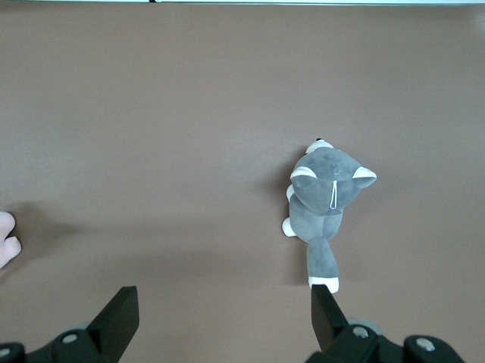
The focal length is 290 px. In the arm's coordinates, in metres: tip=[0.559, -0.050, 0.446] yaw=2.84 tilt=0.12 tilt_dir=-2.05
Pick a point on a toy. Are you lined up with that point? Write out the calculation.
Toy: pixel (327, 178)
Where the gripper would land: (233, 212)
Gap right in the picture ≈ 0.153 m
Gap up in the picture ≈ 0.066 m
Picture right, in the arm's axes = (cos(yaw), sin(yaw)) = (cos(2.84), sin(2.84)) = (-0.955, 0.297)
Picture up, in the arm's axes = (-sin(yaw), cos(yaw)) = (-0.297, -0.955)
Move = gap right × picture right + gap up × picture up = 0.153 × (-0.955, 0.297) + 0.066 × (-0.297, -0.955) = (-0.166, -0.018) m
Goal = tip + move = (0.559, -0.050) + (-0.166, -0.018) = (0.393, -0.068) m
Distance to move = √((-0.166)² + (-0.018)²) = 0.167 m
Lined up (within 0.02 m)? 0.167 ≥ 0.02, so no
